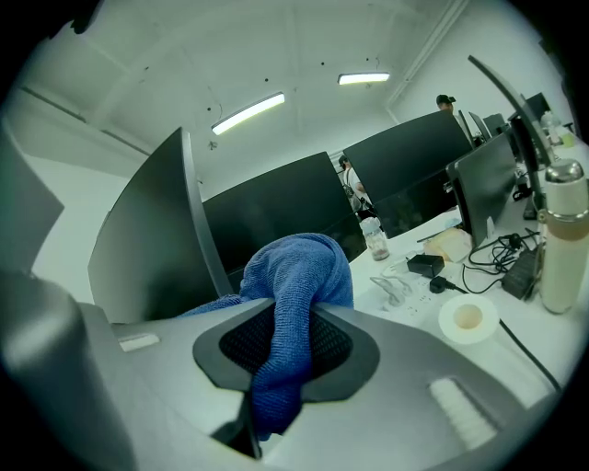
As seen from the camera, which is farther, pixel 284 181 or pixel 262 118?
pixel 262 118

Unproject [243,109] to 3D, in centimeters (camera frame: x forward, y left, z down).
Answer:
(157.0, 71.5, -177.0)

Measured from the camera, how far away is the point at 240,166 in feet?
10.15

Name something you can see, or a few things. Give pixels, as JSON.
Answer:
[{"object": "cloth", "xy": [295, 275]}, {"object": "bottle", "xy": [561, 234]}]

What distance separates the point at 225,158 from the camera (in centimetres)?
301.5

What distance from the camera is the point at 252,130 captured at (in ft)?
8.45

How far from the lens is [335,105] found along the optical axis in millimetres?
2543

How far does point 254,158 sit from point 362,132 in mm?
2738

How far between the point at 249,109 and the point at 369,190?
2.18 m

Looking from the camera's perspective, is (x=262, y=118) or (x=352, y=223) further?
(x=262, y=118)

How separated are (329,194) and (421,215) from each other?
35.5cm

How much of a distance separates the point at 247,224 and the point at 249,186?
116 millimetres

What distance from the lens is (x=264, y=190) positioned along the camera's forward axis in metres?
0.40

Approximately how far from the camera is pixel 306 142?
2.94 m

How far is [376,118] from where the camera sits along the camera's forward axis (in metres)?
2.70

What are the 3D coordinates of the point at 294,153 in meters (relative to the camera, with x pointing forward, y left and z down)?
(2.980, -0.049, -1.830)

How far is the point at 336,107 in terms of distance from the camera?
2.60 metres

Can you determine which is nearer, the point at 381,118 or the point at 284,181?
the point at 284,181
